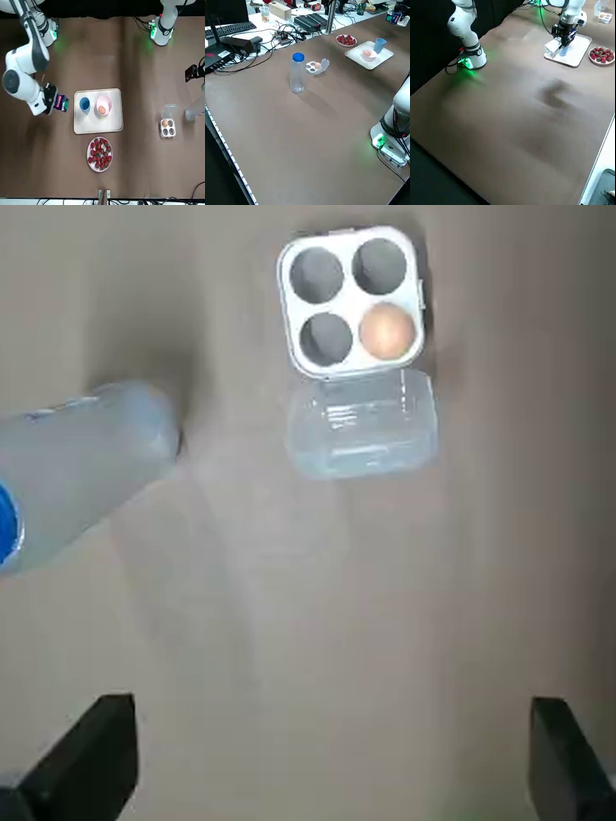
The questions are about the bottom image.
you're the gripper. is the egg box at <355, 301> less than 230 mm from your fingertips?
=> no
